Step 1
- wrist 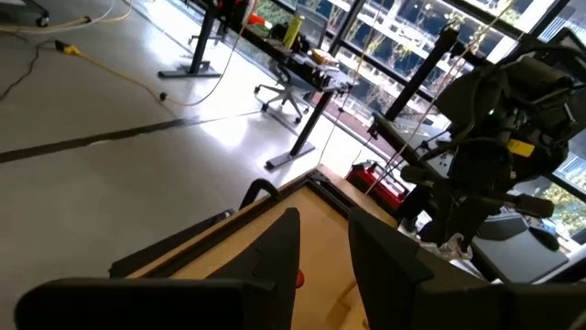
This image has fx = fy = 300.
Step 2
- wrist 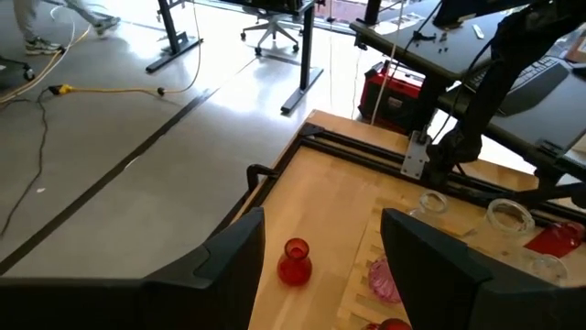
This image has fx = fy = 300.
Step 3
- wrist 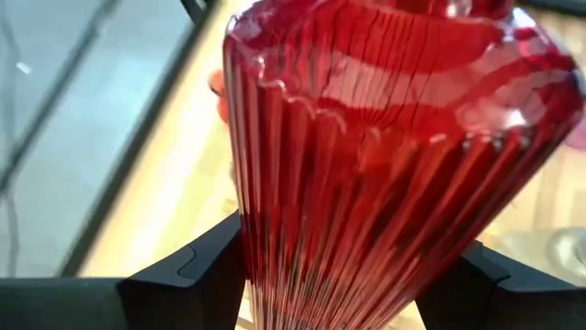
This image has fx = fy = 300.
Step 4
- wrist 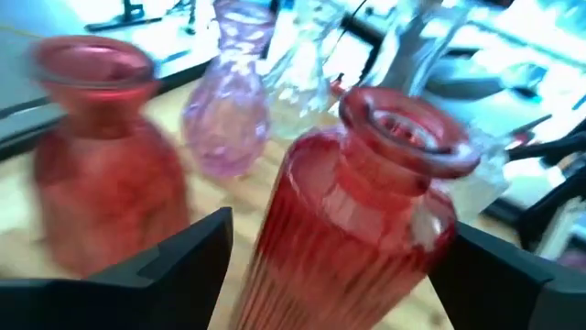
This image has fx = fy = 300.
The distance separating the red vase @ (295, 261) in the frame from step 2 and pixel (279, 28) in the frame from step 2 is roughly 9.4 ft.
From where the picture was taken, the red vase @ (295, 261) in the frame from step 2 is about 1.7 ft away.
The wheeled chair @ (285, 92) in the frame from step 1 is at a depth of 10.4 ft.
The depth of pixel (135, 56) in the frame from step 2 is 9.0 ft.
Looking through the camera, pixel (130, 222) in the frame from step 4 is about 0.4 ft away.
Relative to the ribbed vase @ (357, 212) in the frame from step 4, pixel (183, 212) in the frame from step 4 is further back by 0.2 ft.
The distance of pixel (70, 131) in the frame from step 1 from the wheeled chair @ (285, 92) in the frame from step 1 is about 6.5 ft.
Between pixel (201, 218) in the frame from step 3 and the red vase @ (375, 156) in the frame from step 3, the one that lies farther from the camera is pixel (201, 218) in the frame from step 3.
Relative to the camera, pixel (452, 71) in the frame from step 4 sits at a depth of 2.9 ft.
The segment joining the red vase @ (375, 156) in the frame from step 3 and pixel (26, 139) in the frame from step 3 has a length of 6.6 ft.
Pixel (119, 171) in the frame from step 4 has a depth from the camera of 0.3 ft.
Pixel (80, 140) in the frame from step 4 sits 0.3 ft from the camera.
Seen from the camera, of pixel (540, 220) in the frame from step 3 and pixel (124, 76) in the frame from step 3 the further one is pixel (124, 76) in the frame from step 3.
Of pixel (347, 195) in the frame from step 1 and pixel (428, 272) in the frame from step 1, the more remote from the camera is pixel (347, 195) in the frame from step 1.
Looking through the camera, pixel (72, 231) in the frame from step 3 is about 4.4 ft away.
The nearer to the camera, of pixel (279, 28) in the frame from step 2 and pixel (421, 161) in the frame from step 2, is pixel (421, 161) in the frame from step 2.
